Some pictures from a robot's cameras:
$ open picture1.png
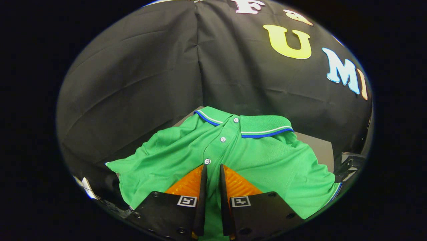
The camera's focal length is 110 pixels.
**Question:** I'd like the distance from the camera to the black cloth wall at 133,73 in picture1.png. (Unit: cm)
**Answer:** Approximately 35.8 cm

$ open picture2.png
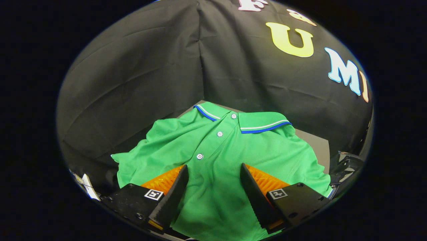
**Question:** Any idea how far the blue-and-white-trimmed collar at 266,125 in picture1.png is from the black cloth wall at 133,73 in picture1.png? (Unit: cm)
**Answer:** Approximately 60.1 cm

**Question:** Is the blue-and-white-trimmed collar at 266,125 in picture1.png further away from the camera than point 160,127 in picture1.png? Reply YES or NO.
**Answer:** NO

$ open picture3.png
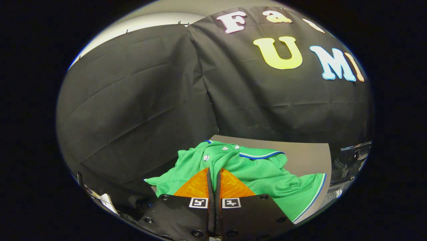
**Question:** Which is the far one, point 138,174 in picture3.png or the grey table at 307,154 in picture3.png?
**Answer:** Point 138,174 in picture3.png

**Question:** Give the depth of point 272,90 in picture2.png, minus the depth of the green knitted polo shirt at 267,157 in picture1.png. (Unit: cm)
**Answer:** 48.7 cm

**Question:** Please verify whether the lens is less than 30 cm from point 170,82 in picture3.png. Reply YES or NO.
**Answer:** NO

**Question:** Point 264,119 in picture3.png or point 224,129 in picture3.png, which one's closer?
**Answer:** Point 264,119 in picture3.png

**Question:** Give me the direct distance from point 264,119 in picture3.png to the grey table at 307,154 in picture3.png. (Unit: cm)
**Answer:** Approximately 62.4 cm

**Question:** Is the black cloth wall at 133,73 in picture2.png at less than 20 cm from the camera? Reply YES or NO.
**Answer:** NO

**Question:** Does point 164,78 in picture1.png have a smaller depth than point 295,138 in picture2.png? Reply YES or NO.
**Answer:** NO

